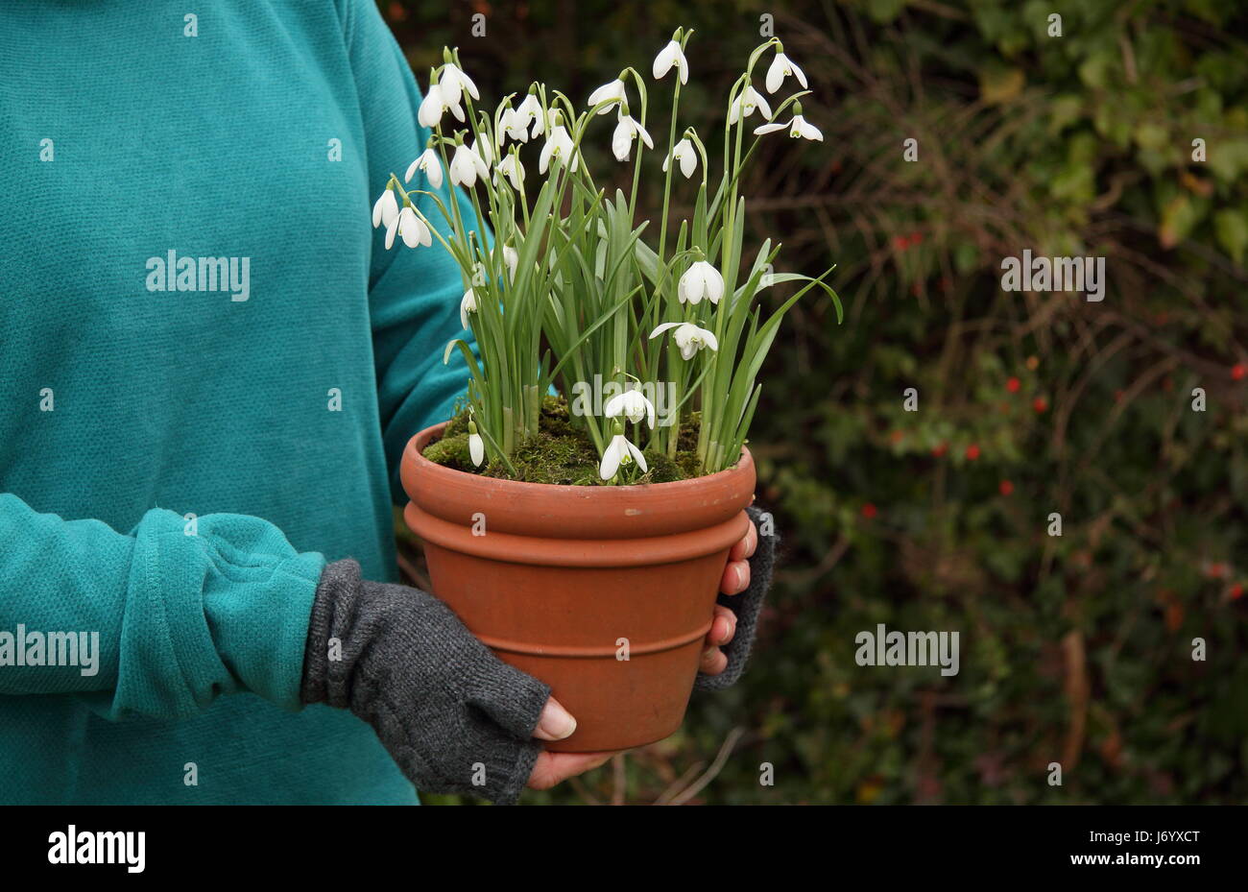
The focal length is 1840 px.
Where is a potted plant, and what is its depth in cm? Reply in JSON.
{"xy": [593, 383], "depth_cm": 104.0}
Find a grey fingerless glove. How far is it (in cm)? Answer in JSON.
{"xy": [423, 685], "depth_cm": 97.1}
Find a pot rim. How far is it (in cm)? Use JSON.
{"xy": [574, 499], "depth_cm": 95.2}
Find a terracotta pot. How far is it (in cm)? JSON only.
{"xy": [583, 584], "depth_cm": 97.5}
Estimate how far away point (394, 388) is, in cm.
120.0
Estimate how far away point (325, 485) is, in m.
1.12
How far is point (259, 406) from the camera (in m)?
1.08
